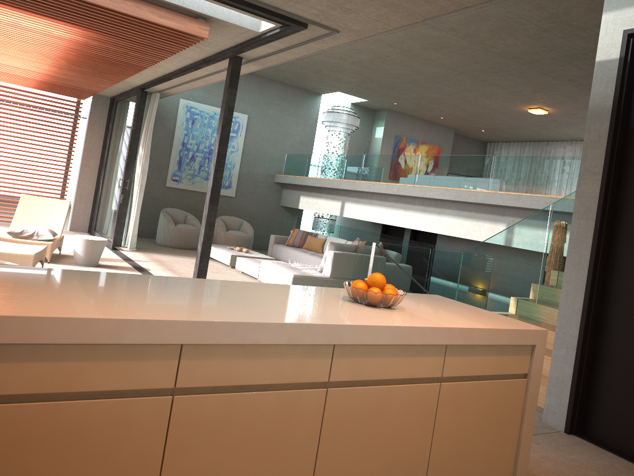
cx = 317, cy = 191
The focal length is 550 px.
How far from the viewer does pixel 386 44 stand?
954 cm

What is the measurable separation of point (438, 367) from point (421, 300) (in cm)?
71

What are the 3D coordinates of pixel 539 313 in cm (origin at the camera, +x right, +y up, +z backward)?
(232, -126, -569)

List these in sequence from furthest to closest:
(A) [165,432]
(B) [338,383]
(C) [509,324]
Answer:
(C) [509,324] > (B) [338,383] > (A) [165,432]

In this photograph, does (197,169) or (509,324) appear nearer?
(509,324)

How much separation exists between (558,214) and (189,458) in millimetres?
5441

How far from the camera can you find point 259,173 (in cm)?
1383

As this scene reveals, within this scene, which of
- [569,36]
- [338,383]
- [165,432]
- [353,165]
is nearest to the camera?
[165,432]

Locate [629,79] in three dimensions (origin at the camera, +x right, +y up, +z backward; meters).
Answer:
(2.30, 0.83, -4.03)

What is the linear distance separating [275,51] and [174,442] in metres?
4.85

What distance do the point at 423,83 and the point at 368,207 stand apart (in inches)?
119

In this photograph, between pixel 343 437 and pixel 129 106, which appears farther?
pixel 129 106

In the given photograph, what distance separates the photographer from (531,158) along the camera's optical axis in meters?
7.85

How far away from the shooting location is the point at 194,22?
519 cm

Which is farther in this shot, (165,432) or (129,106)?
(129,106)

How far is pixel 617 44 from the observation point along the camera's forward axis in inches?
160

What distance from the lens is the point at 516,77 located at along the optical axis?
10.2 meters

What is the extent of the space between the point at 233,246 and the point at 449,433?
904 cm

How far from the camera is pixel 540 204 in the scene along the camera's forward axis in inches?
290

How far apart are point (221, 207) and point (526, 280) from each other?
8.71 meters

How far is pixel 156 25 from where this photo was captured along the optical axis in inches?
202

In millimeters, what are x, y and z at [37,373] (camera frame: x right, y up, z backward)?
(-808, -524, -1582)

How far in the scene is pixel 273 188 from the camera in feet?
46.2
